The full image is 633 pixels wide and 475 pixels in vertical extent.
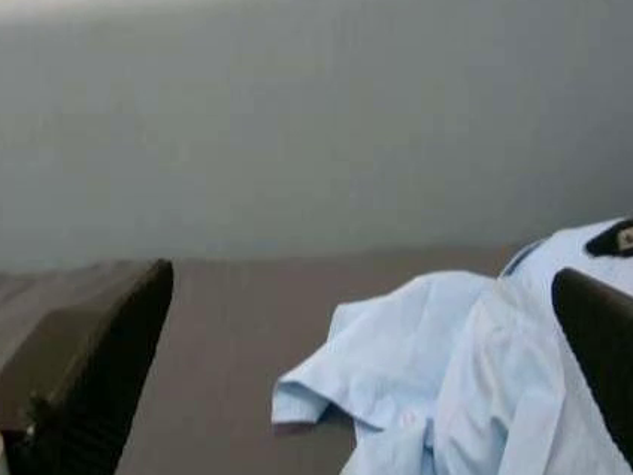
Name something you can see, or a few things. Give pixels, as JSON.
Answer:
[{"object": "shirt", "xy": [505, 445]}]

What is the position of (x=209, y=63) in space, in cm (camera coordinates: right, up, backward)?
(-17.9, 21.7, -83.4)

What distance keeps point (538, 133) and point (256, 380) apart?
559 mm

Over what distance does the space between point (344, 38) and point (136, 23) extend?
1.135ft

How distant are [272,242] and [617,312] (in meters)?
0.80

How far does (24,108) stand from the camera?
0.88 metres

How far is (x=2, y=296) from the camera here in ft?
2.65

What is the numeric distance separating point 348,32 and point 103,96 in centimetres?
43.0

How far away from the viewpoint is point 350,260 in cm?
83.1

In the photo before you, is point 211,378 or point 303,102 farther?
point 303,102

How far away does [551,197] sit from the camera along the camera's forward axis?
0.83 metres

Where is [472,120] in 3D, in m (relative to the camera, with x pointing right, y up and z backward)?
(0.259, 0.144, -0.815)

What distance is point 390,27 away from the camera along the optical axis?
31.40 inches

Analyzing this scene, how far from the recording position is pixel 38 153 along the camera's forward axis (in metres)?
0.90

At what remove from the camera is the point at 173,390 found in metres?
0.57

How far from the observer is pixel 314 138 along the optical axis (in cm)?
84.4

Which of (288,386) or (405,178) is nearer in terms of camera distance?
(288,386)
